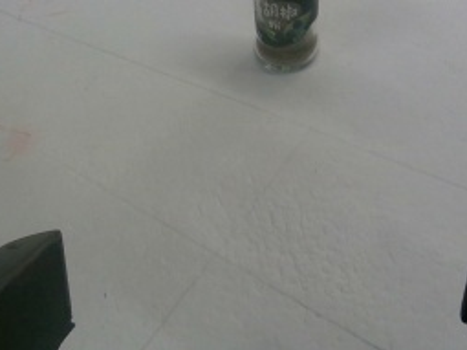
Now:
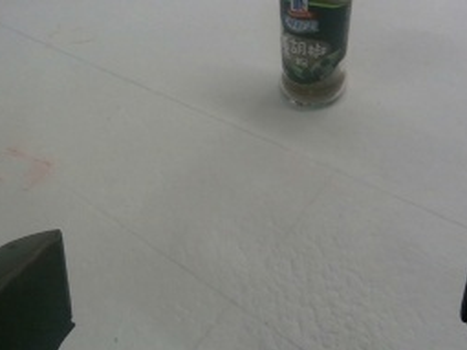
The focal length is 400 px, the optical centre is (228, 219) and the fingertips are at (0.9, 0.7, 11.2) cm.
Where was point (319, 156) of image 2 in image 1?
[294, 116]
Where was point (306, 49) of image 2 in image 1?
[278, 11]
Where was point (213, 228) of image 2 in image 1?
[194, 187]
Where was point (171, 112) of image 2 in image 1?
[148, 80]
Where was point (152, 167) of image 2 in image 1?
[132, 133]
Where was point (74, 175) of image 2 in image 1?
[54, 143]
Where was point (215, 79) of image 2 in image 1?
[190, 47]
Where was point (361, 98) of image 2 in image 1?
[333, 59]
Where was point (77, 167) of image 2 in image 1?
[58, 136]
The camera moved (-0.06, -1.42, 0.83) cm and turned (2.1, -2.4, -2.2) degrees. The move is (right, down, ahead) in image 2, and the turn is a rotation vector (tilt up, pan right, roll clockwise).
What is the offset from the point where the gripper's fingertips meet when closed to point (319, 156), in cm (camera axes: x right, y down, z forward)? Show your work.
Match in image 1: (294, 116)
Lens distortion: small
Corrected for the turn = (294, 116) rotated by (-2.1, 2.4, 2.2) degrees = (314, 134)
Disparity in y = 134 - 156 = -22 px
Pixels from centre = 134 - 219 = -85 px
Depth = (focal length * move down - pixels from centre * move ahead) / disparity = (400 * (-1.42) - (-85) * 0.83) / (-22) = (-568 - (-70.55)) / (-22) = -497.45 / (-22) = 22.6 cm
Right of the camera = (x - centre x) * depth / focal length = (319 - 228) * 22.6 / 400 = 5.1 cm
Down from the camera = (y - centre y) * depth / focal length = (156 - 219) * 22.6 / 400 = -3.6 cm
Offset = (right, down, depth) - fingertips = (5.1, -3.6, 22.6) - (0.9, 0.7, 11.2) = (4.2, -4.3, 11.4) cm
Between the fingers? no
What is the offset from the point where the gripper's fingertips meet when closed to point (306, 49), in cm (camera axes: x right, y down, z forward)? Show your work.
Match in image 1: (278, 11)
Lens distortion: small
Corrected for the turn = (278, 11) rotated by (-2.1, 2.4, 2.2) degrees = (302, 30)
Disparity in y = 30 - 49 = -19 px
Pixels from centre = 30 - 219 = -189 px
Depth = (focal length * move down - pixels from centre * move ahead) / disparity = (400 * (-1.42) - (-189) * 0.83) / (-19) = (-568 - (-156.87)) / (-19) = -411.13 / (-19) = 21.6 cm
Right of the camera = (x - centre x) * depth / focal length = (306 - 228) * 21.6 / 400 = 4.2 cm
Down from the camera = (y - centre y) * depth / focal length = (49 - 219) * 21.6 / 400 = -9.2 cm
Offset = (right, down, depth) - fingertips = (4.2, -9.2, 21.6) - (0.9, 0.7, 11.2) = (3.3, -9.9, 10.4) cm
Between the fingers? no
